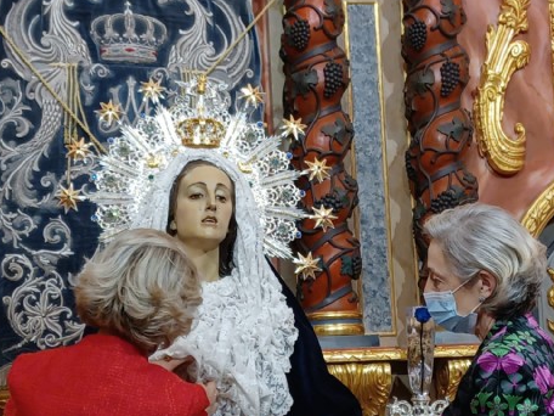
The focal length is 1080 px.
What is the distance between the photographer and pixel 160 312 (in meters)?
2.26

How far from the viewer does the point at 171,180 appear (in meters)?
3.59

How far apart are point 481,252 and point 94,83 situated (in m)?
2.26

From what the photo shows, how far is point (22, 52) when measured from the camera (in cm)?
421

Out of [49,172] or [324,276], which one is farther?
[324,276]

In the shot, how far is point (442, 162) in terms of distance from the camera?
206 inches

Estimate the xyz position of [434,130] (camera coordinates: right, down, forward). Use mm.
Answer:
(759, -372, 5228)

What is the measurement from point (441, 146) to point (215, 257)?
6.45 ft

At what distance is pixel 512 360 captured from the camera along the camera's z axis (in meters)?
2.26

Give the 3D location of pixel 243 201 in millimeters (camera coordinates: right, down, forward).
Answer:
(-113, -23, 3637)

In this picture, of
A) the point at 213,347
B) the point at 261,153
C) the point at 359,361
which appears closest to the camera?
the point at 213,347

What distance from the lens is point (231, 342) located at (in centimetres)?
335

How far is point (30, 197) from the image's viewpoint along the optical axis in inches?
164

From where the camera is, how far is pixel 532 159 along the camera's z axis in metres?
5.61

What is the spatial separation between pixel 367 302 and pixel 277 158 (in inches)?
60.2

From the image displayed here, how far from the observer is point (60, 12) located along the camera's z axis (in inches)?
168

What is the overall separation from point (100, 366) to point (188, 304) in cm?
23

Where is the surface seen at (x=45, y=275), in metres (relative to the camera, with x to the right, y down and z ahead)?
(-0.90, 0.26, 4.15)

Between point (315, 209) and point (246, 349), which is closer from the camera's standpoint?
point (246, 349)

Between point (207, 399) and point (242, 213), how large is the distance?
4.48ft

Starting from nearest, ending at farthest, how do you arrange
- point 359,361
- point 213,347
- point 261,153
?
point 213,347
point 261,153
point 359,361

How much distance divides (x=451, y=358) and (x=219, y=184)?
189cm

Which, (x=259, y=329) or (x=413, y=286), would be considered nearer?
(x=259, y=329)
